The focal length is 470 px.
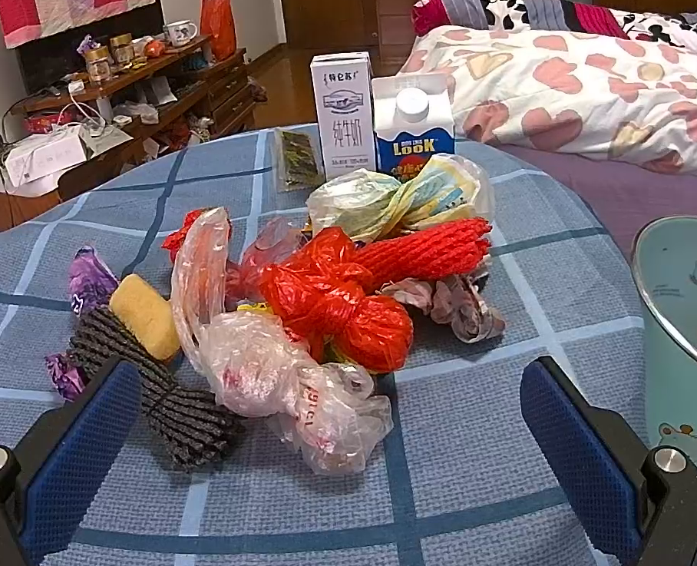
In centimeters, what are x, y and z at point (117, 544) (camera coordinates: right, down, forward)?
(-11.4, 13.7, 19.4)

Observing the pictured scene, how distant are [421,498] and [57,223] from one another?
16.32 inches

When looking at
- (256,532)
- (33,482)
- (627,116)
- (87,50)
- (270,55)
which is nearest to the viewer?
(33,482)

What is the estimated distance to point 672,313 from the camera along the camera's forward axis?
1.415ft

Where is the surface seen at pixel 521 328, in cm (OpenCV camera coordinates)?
(11.3, 3.1, 29.6)

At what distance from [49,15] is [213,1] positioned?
34.70 inches

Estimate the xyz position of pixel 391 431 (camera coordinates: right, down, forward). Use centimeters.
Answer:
(2.4, 8.2, 25.2)

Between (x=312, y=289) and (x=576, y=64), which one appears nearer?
(x=312, y=289)

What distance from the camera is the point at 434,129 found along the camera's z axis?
40.4 cm

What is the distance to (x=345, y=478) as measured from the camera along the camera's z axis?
228 mm

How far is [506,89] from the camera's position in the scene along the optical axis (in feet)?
2.685

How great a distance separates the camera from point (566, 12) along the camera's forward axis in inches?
55.89

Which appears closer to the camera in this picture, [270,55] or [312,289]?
[312,289]

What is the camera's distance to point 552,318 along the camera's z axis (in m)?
0.296

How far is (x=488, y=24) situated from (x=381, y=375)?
1.634m

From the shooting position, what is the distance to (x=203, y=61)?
187.6 cm

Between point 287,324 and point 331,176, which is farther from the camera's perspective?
point 331,176

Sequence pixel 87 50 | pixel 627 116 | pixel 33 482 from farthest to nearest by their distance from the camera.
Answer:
1. pixel 87 50
2. pixel 627 116
3. pixel 33 482

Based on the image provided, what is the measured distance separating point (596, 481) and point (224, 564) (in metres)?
0.182

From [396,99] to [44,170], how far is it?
1.117m

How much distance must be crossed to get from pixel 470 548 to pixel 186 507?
140mm

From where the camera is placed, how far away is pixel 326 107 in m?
0.431

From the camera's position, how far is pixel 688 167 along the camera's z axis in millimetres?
733
